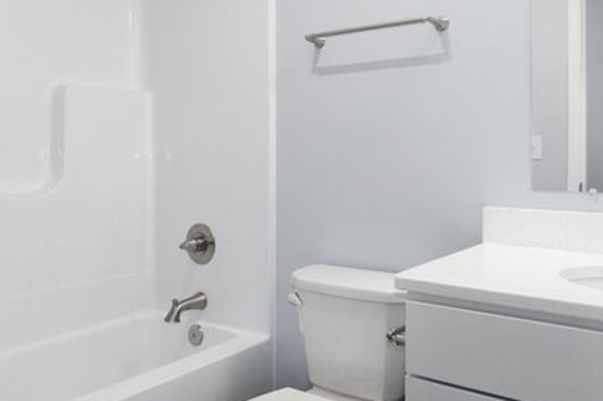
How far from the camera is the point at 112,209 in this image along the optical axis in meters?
2.34

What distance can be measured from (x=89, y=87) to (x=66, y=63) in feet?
0.41

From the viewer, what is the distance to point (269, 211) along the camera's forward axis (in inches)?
82.2

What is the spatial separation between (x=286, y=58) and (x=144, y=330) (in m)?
1.27

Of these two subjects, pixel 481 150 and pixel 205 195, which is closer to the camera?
pixel 481 150

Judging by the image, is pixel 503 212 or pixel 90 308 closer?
pixel 503 212

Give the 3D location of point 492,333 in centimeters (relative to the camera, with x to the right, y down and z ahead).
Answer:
(37, 25, 107)

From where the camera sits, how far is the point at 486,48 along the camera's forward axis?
5.11ft

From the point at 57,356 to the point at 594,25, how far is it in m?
2.07

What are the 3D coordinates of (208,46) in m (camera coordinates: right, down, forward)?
(-0.37, -0.62, 2.23)

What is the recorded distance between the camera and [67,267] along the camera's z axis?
2.20m

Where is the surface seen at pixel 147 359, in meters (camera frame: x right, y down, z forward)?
(-0.63, 0.64, 2.35)

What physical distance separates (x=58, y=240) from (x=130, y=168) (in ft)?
1.37

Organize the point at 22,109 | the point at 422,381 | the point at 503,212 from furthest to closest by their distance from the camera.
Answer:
the point at 22,109 → the point at 503,212 → the point at 422,381

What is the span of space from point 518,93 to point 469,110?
15cm

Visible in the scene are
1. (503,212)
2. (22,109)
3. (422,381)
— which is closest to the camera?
(422,381)

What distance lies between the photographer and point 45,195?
2.12 m

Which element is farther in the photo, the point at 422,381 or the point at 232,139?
the point at 232,139

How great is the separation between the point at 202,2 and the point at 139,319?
1340 millimetres

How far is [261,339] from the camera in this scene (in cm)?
208

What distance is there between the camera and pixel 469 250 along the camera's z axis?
1.45 meters

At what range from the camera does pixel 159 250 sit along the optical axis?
8.14ft

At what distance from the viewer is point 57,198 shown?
85.0 inches
